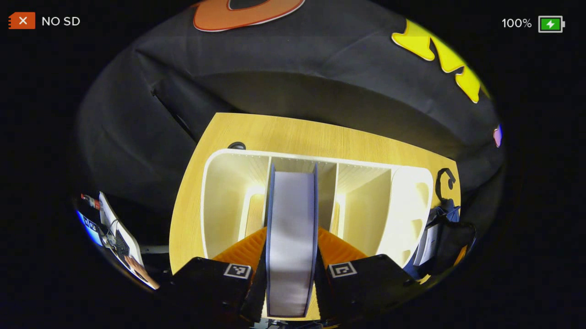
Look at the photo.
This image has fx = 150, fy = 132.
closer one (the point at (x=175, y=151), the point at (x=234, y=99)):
point at (x=234, y=99)
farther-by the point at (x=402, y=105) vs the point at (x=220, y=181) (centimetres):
5.7
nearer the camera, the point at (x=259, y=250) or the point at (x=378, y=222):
point at (x=259, y=250)
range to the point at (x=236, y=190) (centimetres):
25.4
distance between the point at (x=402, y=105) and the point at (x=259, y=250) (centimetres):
42.6
